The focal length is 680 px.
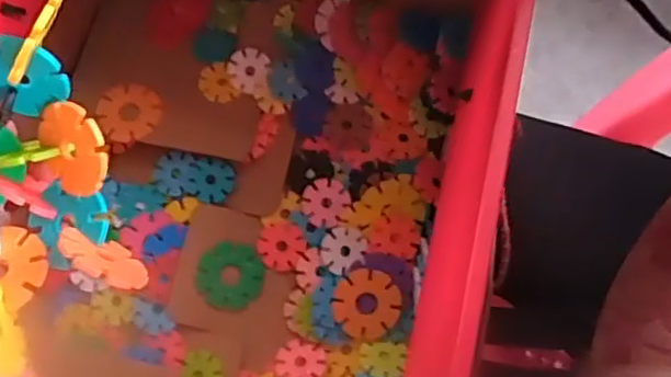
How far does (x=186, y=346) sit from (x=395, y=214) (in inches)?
6.20

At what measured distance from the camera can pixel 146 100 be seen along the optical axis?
46.0 centimetres

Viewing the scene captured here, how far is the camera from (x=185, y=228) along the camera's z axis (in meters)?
0.45

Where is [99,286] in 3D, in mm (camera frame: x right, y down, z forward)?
(-153, 63, 440)

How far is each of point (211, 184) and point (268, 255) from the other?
0.06 m

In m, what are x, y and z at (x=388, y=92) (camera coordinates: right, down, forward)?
(0.035, -0.063, 0.443)

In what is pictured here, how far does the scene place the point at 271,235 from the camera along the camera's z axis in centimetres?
44.5

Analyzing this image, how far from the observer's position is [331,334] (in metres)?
0.43

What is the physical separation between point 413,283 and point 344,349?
0.06 m

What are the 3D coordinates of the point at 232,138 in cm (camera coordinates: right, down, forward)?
(-6.9, -3.4, 46.0)

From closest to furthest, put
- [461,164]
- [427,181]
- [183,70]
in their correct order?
[461,164] < [427,181] < [183,70]

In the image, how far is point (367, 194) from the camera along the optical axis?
1.438 feet

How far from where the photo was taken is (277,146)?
458 mm

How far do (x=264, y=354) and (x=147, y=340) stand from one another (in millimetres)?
75

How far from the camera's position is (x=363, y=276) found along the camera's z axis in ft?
1.41

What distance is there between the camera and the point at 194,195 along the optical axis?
453 millimetres

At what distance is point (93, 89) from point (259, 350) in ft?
0.67

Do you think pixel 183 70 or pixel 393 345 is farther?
pixel 183 70

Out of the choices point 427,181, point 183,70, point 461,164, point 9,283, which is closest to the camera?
point 9,283

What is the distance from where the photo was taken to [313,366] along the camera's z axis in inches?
16.72

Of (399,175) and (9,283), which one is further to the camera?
(399,175)

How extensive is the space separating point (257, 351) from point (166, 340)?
58mm

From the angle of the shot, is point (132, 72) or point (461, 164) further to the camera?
point (132, 72)
